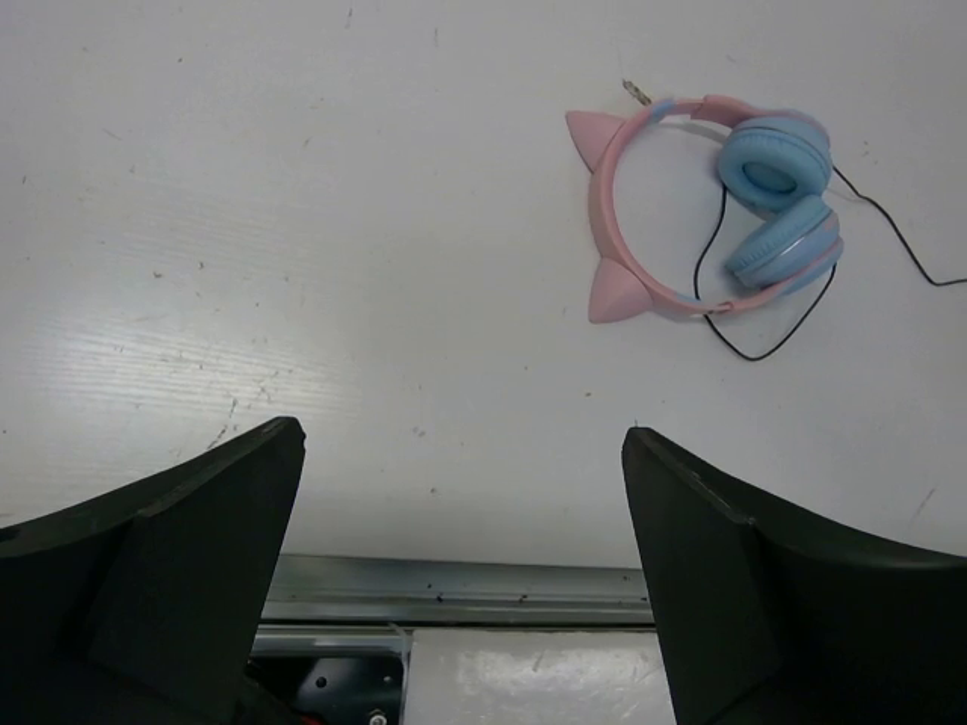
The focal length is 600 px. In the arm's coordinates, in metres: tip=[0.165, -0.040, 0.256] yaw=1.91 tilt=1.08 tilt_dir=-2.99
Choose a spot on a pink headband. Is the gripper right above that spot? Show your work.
Pink headband: pixel (626, 290)
Where the gripper would land: (345, 452)
Error right in the image ~ 0.204 m
Error up in the image ~ 0.126 m
Image right, in the arm's axes = (cos(yaw), sin(yaw)) = (cos(1.91), sin(1.91)) = (-0.333, 0.943)
Image up, in the arm's axes = (-sin(yaw), cos(yaw)) = (-0.943, -0.333)
Move = error right * image right + error up * image up = 0.204 * (-0.333, 0.943) + 0.126 * (-0.943, -0.333) = (-0.187, 0.150) m
Goal = tip + move = (0.165, -0.040) + (-0.187, 0.150) = (-0.022, 0.110) m
Distance to move = sqrt((-0.187)**2 + 0.150**2) = 0.240 m
Lined up (within 0.02 m)? 0.240 >= 0.02, so no
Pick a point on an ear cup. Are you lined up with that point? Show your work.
Ear cup: pixel (774, 159)
Where the gripper would land: (345, 452)
Error right in the image ~ 0.303 m
Error up in the image ~ 0.226 m
Image right, in the arm's axes = (cos(yaw), sin(yaw)) = (cos(1.91), sin(1.91)) = (-0.333, 0.943)
Image up, in the arm's axes = (-sin(yaw), cos(yaw)) = (-0.943, -0.333)
Move = error right * image right + error up * image up = 0.303 * (-0.333, 0.943) + 0.226 * (-0.943, -0.333) = (-0.314, 0.210) m
Goal = tip + move = (0.165, -0.040) + (-0.314, 0.210) = (-0.149, 0.170) m
Distance to move = sqrt((-0.314)**2 + 0.210**2) = 0.378 m
Lined up (within 0.02 m)? 0.378 >= 0.02, so no
